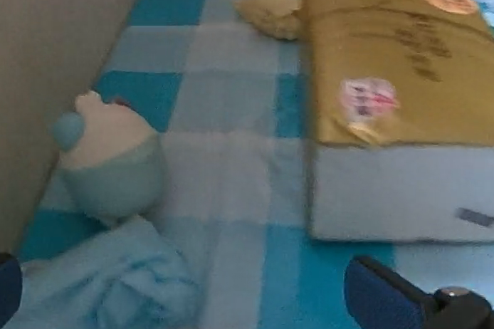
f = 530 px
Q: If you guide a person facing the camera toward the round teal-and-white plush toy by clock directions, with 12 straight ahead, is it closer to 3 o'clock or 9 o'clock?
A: 3 o'clock
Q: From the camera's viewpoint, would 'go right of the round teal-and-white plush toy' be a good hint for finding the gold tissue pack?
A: yes
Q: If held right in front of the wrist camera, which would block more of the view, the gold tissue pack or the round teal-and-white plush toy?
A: the gold tissue pack
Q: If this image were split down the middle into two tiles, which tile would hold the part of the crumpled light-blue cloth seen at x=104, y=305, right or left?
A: left
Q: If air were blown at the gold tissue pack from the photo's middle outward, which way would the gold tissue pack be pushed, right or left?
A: right
